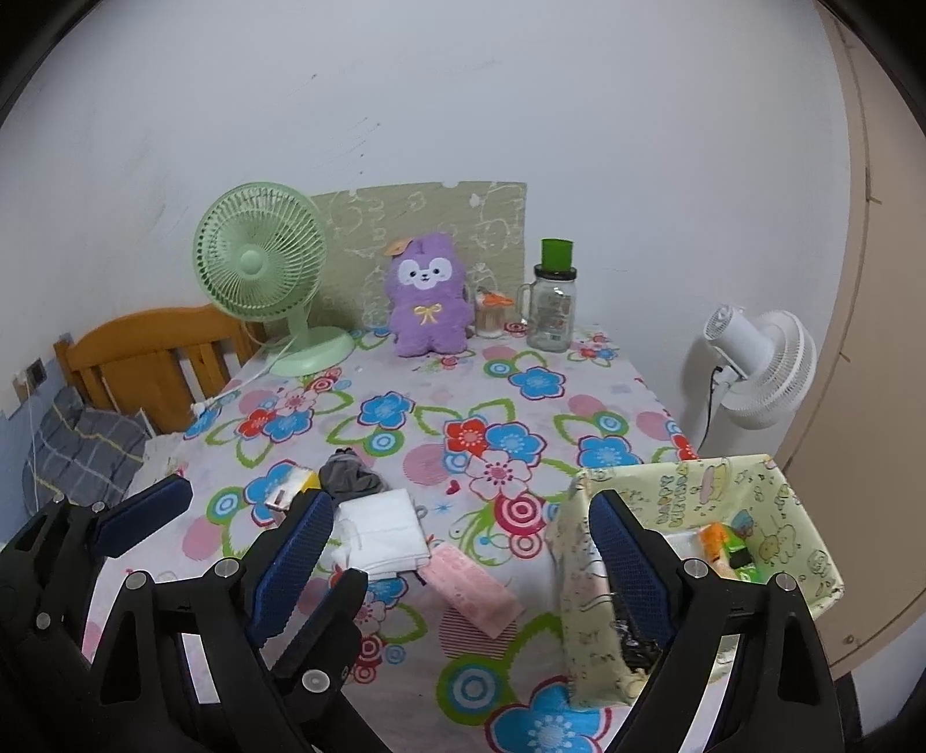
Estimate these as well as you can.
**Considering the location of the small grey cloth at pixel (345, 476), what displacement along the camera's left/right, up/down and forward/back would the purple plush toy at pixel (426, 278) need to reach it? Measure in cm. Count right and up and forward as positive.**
(-5.2, -27.4, -24.9)

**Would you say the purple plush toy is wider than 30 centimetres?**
No.

